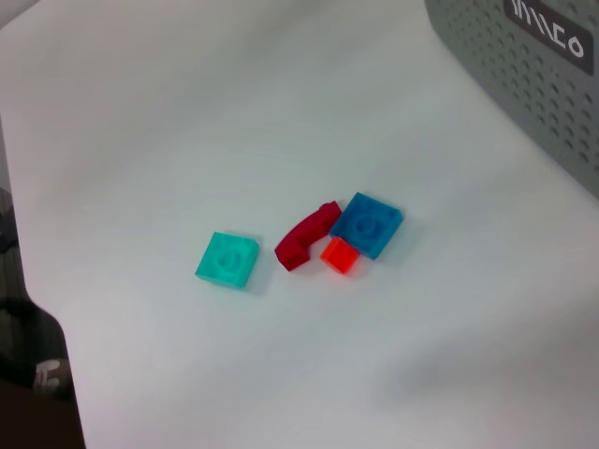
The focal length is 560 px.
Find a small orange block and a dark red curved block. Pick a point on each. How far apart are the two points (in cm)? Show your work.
Small orange block: pixel (340, 256), depth: about 33.0 cm
Dark red curved block: pixel (292, 253), depth: about 33.8 cm
Offset in the image plane: about 2.8 cm
Depth offset = 33.8 - 33.0 = 0.8 cm
Distance = sqrt(offset in the image plane^2 + depth offset^2) = sqrt(2.8^2 + 0.8^2) = 2.9 cm
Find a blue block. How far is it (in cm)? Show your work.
Position in the image: (367, 224)
Edge pixels: (345, 210), (389, 238)
Size in pixels = sqrt((389 - 345)^2 + (238 - 210)^2) = 52 px
Real size: about 3.3 cm
Depth = focal length * real size / size in pixels = 560 * 3.3 / 52 = 35.5 cm
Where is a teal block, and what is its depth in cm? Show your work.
Position in the image: (229, 257)
Edge pixels: (219, 283), (237, 236)
Size in pixels = sqrt((237 - 219)^2 + (283 - 236)^2) = 50 px
Real size: about 3.3 cm
Depth = focal length * real size / size in pixels = 560 * 3.3 / 50 = 37.0 cm
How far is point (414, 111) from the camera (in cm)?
37.2
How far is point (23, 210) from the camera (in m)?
0.484
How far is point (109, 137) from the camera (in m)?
0.487
